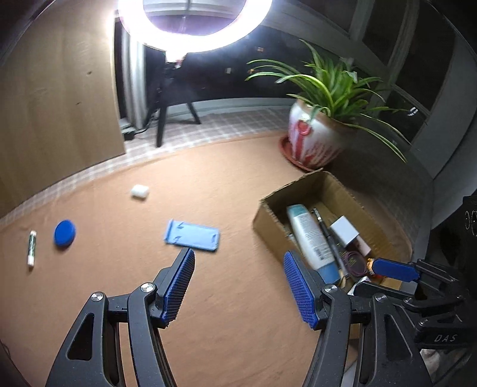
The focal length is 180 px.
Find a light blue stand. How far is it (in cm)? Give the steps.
Location: (192, 235)
Edges: (165, 231), (219, 241)
Span in the image = sqrt((219 - 165)^2 + (241 - 231)^2) = 55 px
True span ≈ 8.2 cm
Depth = focal length * true span / span in the image = 180 * 8.2 / 55 = 26.8 cm
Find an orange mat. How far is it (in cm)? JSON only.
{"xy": [209, 179], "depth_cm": 34.0}
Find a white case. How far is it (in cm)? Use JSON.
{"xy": [140, 190], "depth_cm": 28.4}
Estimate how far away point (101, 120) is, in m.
0.270
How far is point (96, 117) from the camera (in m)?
0.257
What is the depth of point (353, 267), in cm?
25.0
